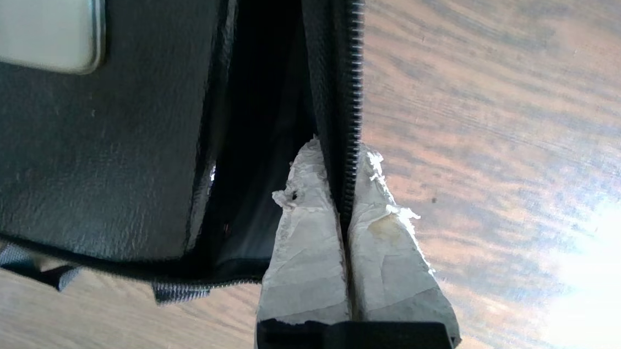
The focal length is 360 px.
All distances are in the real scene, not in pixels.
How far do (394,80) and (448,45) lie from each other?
4.1 centimetres

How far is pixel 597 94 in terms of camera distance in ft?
0.805

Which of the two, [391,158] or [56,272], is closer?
[391,158]

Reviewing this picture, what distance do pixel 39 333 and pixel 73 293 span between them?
0.083 m

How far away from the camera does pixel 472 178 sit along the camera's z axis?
10.83 inches

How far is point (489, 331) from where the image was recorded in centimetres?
34.8

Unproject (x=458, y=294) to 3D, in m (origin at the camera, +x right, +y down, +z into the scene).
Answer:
(0.136, 0.110, 0.326)

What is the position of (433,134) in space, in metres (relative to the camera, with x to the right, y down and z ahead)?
(0.090, -0.029, 0.261)

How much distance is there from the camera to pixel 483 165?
271 mm

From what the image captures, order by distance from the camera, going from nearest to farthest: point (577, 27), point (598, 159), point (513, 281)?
point (577, 27), point (598, 159), point (513, 281)

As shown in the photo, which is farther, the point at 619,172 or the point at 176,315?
the point at 176,315

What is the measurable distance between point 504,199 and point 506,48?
0.381ft

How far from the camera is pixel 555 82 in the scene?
243 millimetres

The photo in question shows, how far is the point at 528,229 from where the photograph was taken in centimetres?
29.4

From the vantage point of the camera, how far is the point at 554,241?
299 mm

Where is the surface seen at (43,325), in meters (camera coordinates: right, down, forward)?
(-0.283, 0.160, 0.366)

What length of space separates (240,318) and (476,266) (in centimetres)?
22.7

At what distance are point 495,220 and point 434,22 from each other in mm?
165

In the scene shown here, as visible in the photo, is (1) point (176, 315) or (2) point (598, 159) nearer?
(2) point (598, 159)

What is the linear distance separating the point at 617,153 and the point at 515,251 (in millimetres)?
105

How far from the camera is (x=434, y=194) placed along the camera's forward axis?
0.281 metres

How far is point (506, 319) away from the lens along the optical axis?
1.115 feet

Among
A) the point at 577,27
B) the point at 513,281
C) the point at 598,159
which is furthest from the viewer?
the point at 513,281
